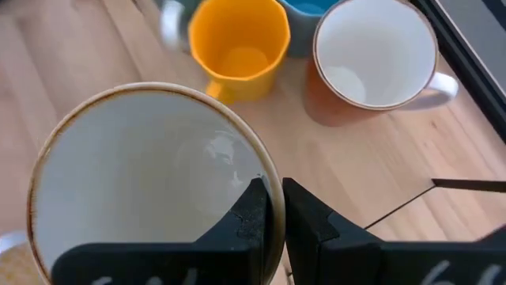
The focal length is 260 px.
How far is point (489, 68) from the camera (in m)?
0.343
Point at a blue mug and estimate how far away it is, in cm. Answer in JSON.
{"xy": [306, 15], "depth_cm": 22.4}
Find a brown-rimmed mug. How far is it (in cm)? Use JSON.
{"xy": [106, 175], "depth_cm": 10.9}
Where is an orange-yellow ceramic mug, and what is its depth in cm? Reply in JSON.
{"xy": [238, 28], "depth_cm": 27.7}
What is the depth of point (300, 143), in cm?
32.3
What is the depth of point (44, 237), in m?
0.099
